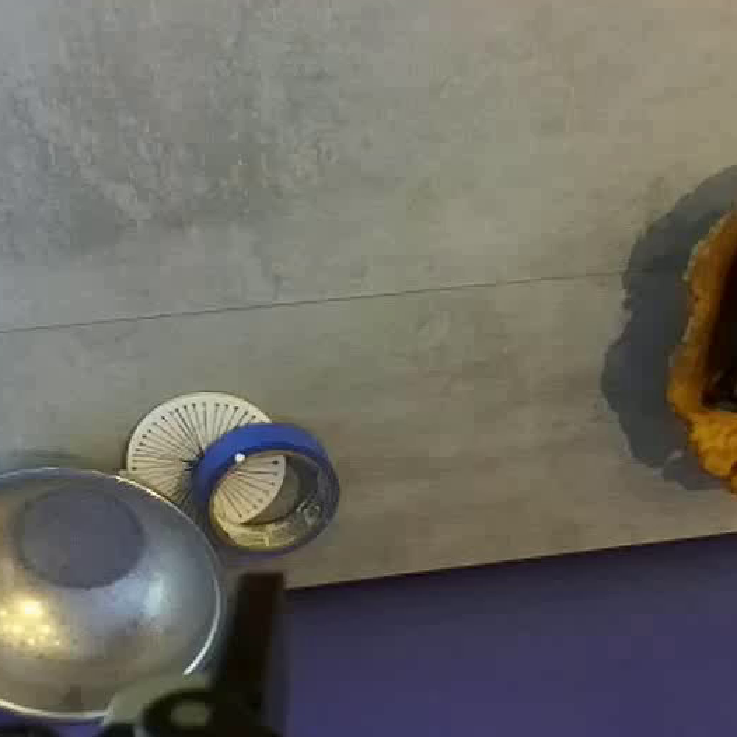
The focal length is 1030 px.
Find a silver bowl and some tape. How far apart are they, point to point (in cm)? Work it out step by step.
Silver bowl: pixel (59, 590), depth: about 71.1 cm
Tape: pixel (301, 513), depth: about 71.8 cm
Difference in the image plane: about 17.5 cm
Depth difference = 71.8 - 71.1 = 0.7 cm
Total distance = sqrt(difference in the image plane^2 + depth difference^2) = sqrt(17.5^2 + 0.7^2) = 17.5 cm
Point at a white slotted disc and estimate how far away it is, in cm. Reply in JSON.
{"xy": [196, 418], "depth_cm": 66.9}
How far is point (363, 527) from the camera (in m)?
0.741
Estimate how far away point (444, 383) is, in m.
0.685
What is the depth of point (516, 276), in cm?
65.0
